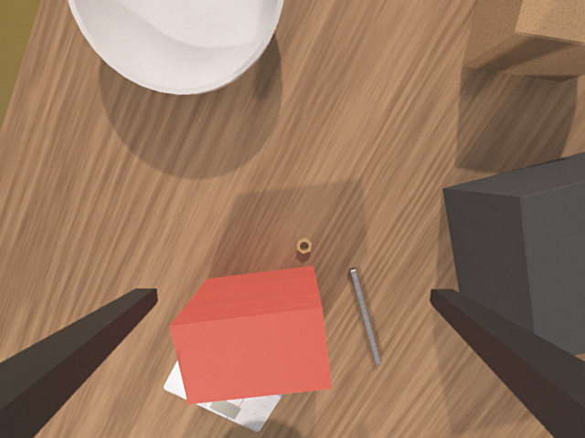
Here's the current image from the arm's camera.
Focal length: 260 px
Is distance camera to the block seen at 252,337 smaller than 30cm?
Yes
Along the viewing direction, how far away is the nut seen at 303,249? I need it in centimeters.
18.6cm
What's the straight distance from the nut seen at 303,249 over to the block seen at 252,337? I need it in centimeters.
7.1cm
